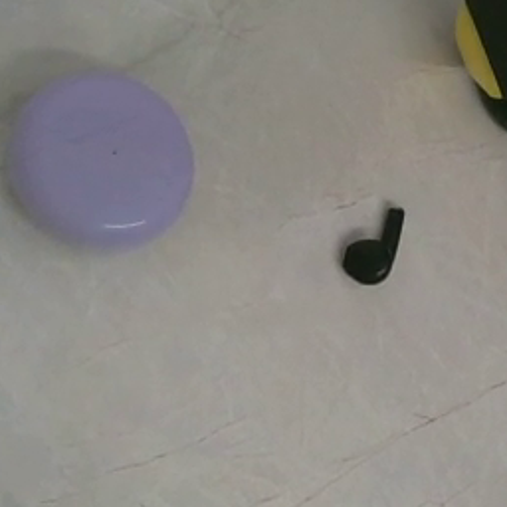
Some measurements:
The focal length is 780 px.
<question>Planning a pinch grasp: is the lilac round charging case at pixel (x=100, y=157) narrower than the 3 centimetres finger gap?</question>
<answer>no</answer>
